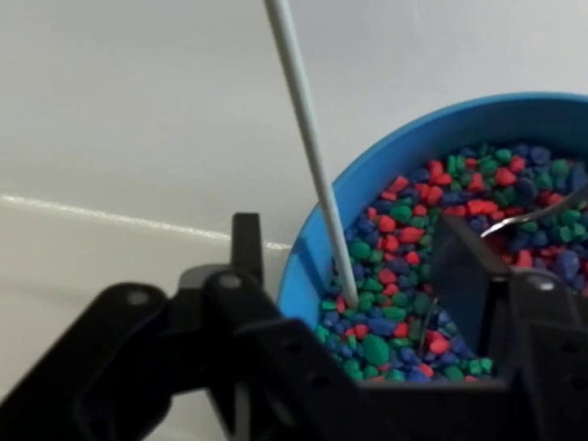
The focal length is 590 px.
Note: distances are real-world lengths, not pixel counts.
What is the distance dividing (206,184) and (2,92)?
0.120 meters

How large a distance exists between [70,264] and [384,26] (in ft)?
0.620

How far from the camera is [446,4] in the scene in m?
0.275

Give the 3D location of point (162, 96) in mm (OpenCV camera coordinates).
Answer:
(-65, -61, 285)

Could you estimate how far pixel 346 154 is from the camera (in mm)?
276

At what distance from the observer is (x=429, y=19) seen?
0.904ft

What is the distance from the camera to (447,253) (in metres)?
0.163

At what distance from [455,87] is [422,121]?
0.070 m

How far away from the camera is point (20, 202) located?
29.0 centimetres

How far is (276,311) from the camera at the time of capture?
114 mm

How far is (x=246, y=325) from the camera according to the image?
0.104 meters

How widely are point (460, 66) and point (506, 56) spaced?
2.0 centimetres

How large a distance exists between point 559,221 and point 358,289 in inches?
3.09

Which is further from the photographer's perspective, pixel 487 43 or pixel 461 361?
pixel 487 43

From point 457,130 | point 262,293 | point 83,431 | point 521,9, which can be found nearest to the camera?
point 83,431

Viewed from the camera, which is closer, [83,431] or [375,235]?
[83,431]

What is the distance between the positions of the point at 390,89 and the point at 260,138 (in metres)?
0.063

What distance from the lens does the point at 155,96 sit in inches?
11.23

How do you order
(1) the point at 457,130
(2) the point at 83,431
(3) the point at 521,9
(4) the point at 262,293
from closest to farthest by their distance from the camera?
(2) the point at 83,431 → (4) the point at 262,293 → (1) the point at 457,130 → (3) the point at 521,9

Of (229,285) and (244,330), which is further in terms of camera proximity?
(229,285)

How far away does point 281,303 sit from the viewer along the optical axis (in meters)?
0.213

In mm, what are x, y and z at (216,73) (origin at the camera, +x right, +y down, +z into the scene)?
(-37, -71, 283)

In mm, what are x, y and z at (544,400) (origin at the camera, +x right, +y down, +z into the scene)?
(34, 25, 87)
